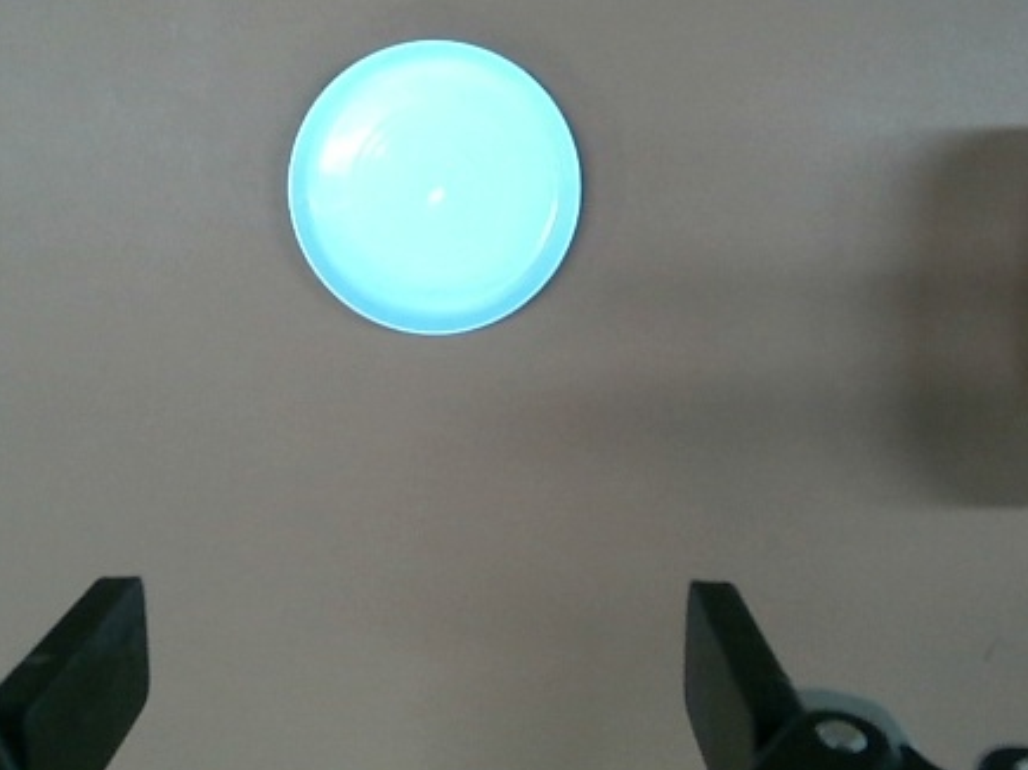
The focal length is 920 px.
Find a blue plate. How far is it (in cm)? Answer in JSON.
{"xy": [438, 190], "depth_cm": 59.1}
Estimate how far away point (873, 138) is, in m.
0.598
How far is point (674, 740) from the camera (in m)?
0.639
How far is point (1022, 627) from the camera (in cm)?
63.3
